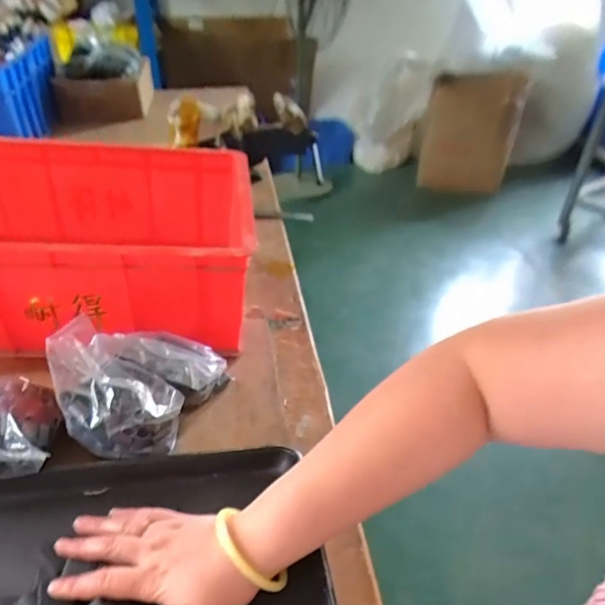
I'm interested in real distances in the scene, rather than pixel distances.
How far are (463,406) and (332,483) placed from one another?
0.347 ft

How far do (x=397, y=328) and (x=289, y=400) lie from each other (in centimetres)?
179.0

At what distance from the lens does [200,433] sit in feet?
1.60

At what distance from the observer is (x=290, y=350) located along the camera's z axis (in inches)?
24.85

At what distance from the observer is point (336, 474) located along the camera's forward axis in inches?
13.46

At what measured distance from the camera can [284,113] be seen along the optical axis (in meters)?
1.09

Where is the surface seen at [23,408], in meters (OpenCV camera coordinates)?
(-0.260, 0.101, 0.437)

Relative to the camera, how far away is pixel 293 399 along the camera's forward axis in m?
0.55

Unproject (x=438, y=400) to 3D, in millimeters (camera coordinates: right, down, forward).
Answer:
(94, 71, 344)

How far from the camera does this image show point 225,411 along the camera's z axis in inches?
20.15

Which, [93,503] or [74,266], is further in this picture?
[74,266]

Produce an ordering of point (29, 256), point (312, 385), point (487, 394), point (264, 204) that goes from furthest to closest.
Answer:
point (264, 204) → point (312, 385) → point (29, 256) → point (487, 394)

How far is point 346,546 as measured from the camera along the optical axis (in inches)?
15.77

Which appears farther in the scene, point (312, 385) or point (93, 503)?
point (312, 385)

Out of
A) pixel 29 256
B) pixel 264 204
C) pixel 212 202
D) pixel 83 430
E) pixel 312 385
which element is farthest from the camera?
pixel 264 204

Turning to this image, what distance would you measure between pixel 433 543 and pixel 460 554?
0.222ft

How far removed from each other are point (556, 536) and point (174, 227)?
1.06 metres

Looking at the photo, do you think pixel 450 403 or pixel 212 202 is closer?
pixel 450 403

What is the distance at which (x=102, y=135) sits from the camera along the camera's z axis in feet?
5.27

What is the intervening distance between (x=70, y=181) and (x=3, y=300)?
26.3 centimetres

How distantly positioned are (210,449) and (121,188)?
432mm

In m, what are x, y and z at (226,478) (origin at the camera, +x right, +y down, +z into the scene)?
(-0.072, 0.166, 0.437)

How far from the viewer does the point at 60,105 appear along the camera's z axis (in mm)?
1503
